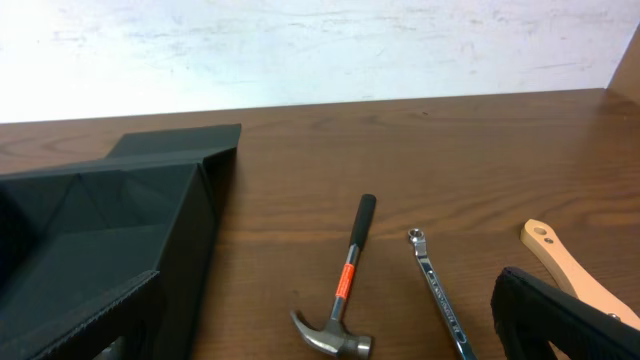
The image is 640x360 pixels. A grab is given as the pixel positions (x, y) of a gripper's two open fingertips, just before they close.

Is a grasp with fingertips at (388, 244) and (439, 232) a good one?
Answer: Yes

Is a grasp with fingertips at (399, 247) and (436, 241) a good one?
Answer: Yes

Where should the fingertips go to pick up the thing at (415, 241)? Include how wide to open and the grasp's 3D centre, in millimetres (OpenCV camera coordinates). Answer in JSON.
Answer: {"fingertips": [[400, 247], [435, 241]], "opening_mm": 36, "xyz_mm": [98, 64, 316]}

